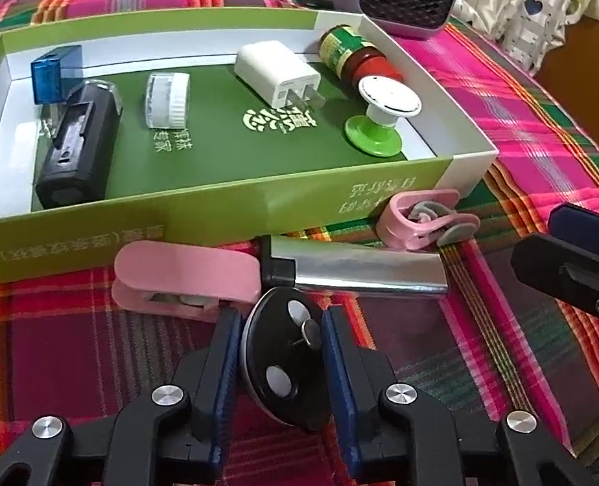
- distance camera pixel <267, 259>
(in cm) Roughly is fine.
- 14 centimetres.
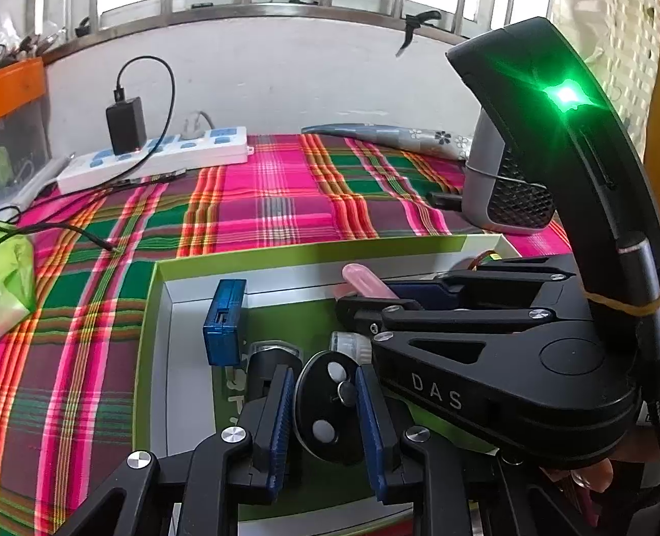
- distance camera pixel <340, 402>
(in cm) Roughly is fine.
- 11 centimetres.
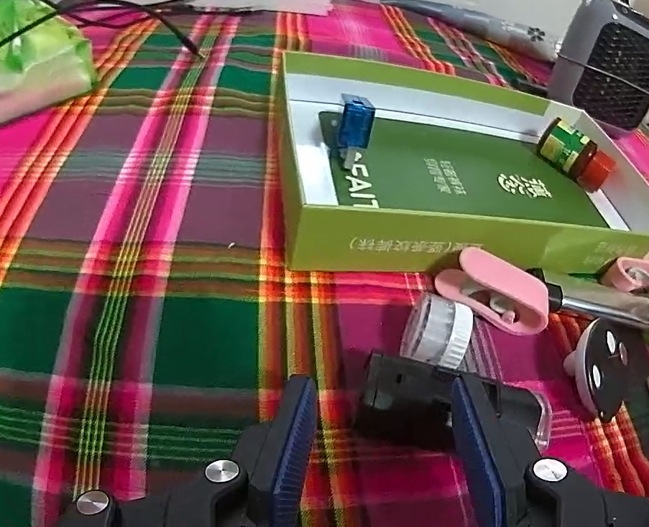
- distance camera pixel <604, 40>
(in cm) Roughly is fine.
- 29 centimetres.
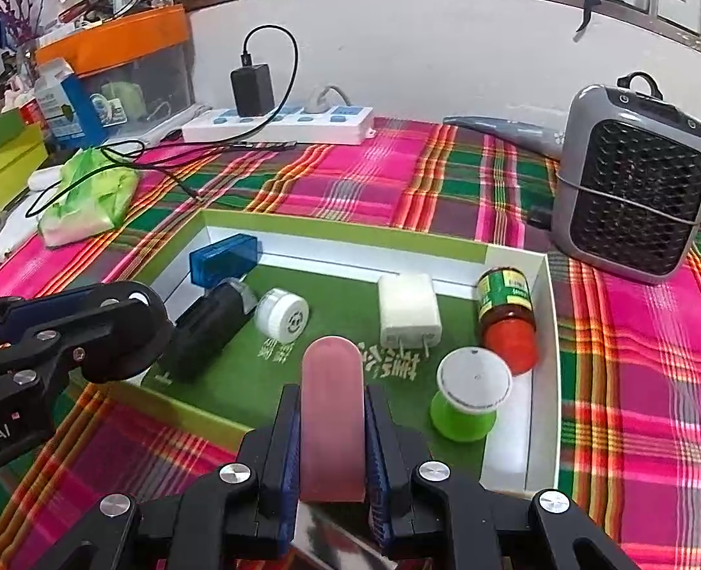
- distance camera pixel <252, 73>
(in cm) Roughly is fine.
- 43 centimetres.
